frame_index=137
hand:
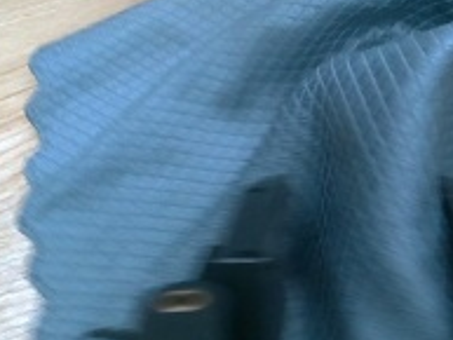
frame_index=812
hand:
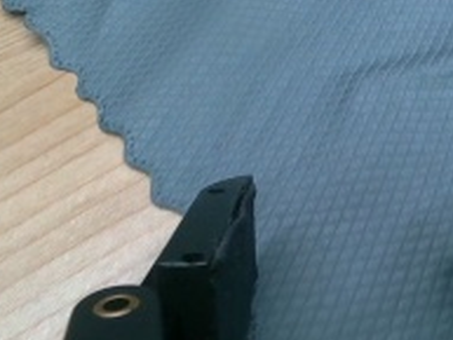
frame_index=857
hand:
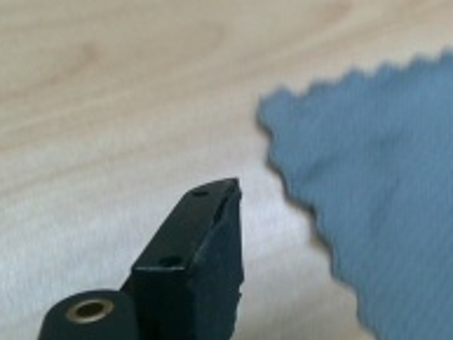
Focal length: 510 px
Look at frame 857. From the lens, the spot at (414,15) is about 191 millimetres away.
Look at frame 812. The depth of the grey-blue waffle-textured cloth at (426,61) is 133 millimetres.
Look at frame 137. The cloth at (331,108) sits 94 millimetres from the camera.
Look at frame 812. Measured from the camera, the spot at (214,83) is 139 millimetres away.
